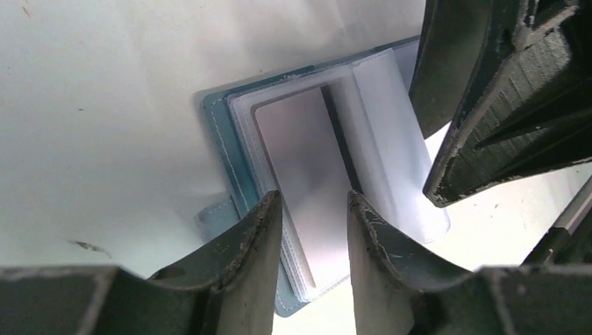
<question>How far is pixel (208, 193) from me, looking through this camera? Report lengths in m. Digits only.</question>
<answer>0.157</answer>
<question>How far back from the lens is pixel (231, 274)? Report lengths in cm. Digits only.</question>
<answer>7.4</answer>
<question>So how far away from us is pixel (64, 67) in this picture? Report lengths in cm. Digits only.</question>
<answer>13.3</answer>
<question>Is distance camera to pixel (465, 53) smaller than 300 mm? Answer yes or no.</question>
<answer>yes</answer>
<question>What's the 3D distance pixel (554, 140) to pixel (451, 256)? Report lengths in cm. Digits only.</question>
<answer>11.6</answer>
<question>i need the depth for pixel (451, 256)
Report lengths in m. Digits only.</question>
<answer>0.235</answer>
